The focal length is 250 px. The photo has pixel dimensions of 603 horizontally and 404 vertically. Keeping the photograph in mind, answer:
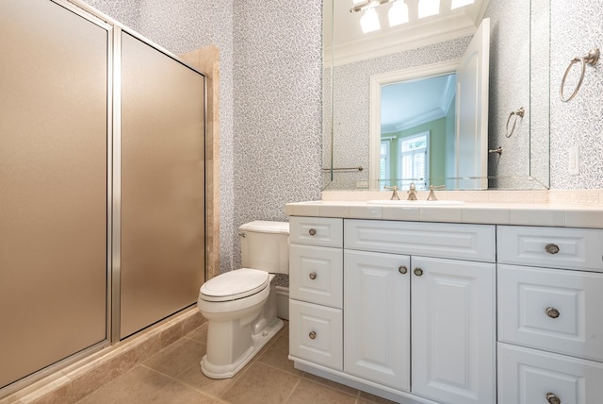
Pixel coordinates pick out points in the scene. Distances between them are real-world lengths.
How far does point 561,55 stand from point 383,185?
0.99 meters

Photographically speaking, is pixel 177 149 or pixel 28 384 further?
pixel 177 149

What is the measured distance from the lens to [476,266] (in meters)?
0.92

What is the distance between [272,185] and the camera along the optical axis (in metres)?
1.95

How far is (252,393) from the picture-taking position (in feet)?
3.91

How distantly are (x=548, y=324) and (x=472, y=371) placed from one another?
31 cm

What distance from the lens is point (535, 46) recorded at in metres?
1.30

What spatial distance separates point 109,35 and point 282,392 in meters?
1.98

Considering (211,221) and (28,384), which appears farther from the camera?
(211,221)

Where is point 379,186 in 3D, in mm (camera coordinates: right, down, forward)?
(499, -100, 1620)

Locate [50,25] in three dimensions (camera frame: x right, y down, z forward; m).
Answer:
(-1.09, -0.77, 1.10)

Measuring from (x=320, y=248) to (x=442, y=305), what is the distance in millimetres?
534

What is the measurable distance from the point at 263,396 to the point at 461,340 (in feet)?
2.93

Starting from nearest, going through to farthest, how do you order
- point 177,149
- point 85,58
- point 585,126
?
point 585,126
point 85,58
point 177,149

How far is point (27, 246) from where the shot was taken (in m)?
1.04

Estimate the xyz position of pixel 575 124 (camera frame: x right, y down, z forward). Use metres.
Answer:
(1.17, -0.33, 1.08)

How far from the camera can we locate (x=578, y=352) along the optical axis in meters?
0.80

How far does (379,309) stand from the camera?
1078 mm

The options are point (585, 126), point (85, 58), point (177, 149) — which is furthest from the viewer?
point (177, 149)

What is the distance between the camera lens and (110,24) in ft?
4.28

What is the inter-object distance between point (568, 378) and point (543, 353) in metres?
0.09

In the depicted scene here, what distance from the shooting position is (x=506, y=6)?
4.51 ft
